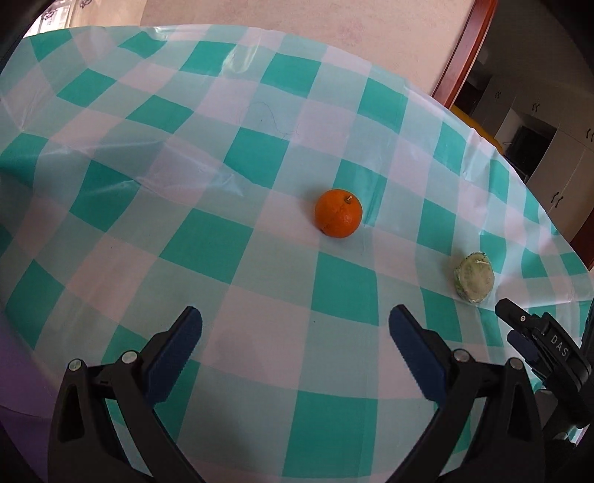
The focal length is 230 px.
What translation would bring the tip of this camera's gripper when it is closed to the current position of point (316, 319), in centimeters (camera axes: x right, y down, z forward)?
(1.4, 1.6, 2.0)

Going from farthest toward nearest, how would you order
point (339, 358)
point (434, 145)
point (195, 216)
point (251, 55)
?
point (434, 145) → point (251, 55) → point (195, 216) → point (339, 358)

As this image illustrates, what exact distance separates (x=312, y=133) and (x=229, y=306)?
0.19 meters

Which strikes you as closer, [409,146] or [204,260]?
[204,260]

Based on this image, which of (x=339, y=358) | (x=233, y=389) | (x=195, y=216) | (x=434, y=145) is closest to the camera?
(x=233, y=389)

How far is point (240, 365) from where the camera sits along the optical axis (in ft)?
0.38

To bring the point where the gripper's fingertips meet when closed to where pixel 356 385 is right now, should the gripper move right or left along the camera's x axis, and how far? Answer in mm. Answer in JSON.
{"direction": "right", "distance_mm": 39}

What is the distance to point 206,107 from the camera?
8.14 inches

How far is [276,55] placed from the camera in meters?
0.20

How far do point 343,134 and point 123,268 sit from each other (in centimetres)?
23.7

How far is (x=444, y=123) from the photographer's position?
223mm

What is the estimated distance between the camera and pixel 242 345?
0.405 feet

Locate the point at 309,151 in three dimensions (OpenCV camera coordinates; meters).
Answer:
(0.013, -0.097, 0.224)

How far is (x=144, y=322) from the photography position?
0.359 ft

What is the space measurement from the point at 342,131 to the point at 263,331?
0.680ft

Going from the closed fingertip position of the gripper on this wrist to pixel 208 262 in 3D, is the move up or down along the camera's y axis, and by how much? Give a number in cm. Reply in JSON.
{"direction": "up", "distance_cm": 2.2}

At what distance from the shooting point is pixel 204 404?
92 mm

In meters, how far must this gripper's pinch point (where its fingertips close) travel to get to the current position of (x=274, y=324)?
0.02

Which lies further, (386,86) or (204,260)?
(386,86)

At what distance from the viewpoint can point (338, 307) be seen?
16.3 cm

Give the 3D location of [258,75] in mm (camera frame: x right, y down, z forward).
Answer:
(-42, -193, 206)

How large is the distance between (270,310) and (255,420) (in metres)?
0.07

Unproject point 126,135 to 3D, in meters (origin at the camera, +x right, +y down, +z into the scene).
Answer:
(-0.148, -0.096, 0.142)

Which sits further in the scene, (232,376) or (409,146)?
(409,146)

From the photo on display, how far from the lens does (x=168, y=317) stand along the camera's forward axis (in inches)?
4.65

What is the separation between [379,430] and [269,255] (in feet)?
0.50

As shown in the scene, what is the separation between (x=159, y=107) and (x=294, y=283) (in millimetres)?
221
